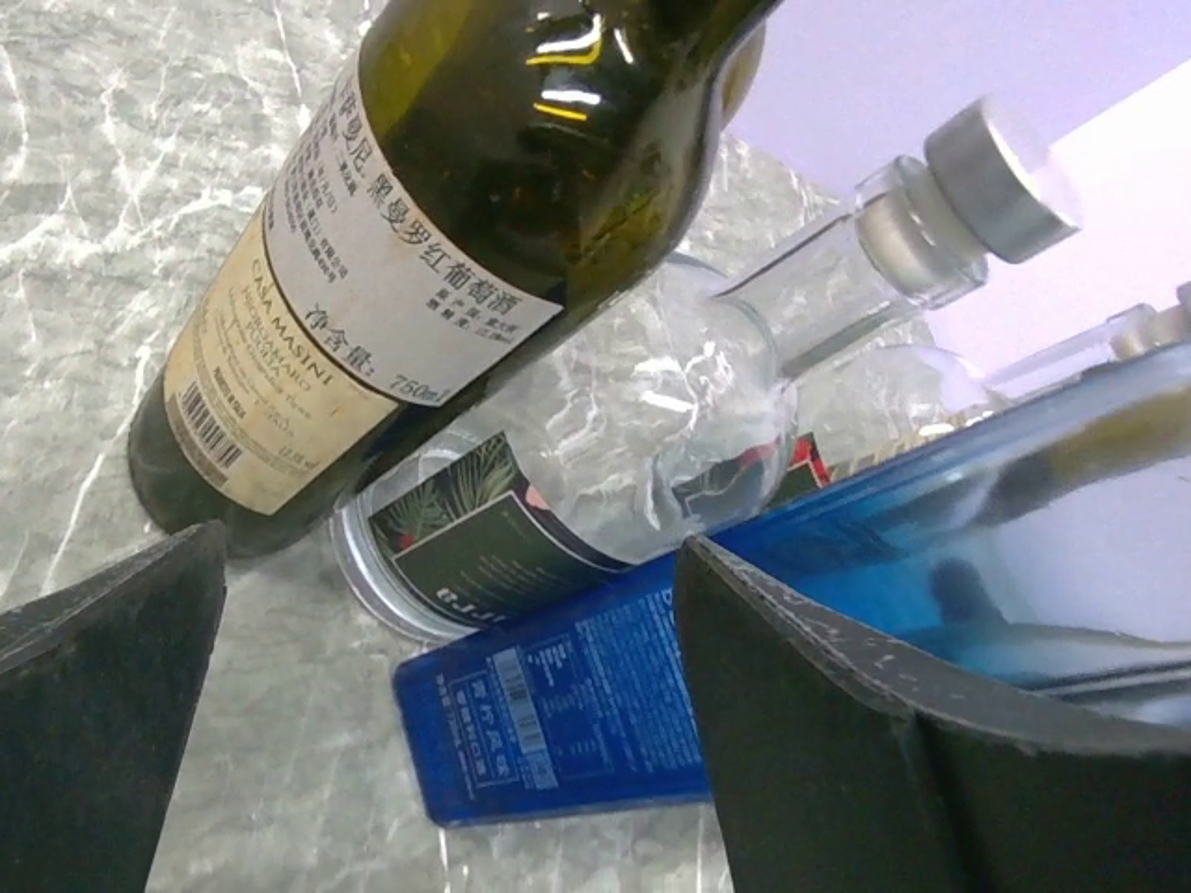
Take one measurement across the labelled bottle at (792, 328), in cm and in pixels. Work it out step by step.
True span ≈ 23.4 cm
Edges: (392, 623), (1042, 145)
Apparent span = √((1042 − 392)² + (623 − 145)²) = 807 px
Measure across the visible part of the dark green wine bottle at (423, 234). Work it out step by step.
True span ≈ 6.7 cm
Edges: (294, 151), (571, 329)
Apparent span = √((571 − 294)² + (329 − 151)²) = 329 px
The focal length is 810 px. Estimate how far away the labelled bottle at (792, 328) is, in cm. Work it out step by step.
Depth = focal length × true span / apparent span = 810 × 23.4 / 807 = 23.5 cm
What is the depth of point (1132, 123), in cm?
68.7
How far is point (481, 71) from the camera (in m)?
0.13
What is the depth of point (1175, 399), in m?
0.13
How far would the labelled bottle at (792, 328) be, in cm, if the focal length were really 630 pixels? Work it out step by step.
Depth = focal length × true span / apparent span = 630 × 23.4 / 807 = 18.3 cm
